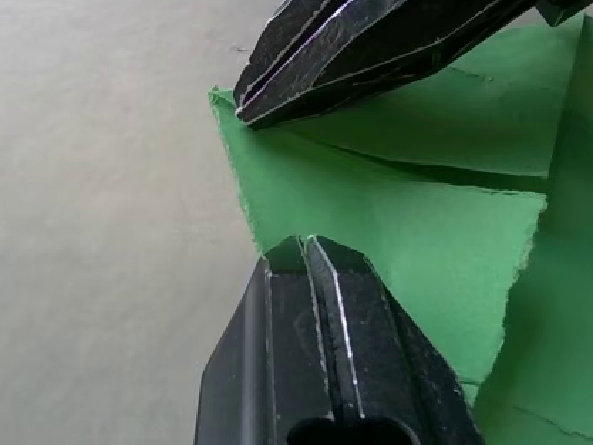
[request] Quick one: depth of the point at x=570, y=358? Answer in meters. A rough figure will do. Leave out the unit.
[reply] 0.10
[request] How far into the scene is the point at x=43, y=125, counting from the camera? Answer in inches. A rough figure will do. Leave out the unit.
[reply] 4
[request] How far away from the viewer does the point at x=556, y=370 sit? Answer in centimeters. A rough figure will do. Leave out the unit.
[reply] 10
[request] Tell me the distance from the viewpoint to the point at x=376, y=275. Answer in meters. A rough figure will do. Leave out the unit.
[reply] 0.08
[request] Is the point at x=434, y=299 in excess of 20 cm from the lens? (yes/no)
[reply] no
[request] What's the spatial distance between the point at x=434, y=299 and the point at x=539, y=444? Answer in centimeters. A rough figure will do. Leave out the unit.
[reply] 3
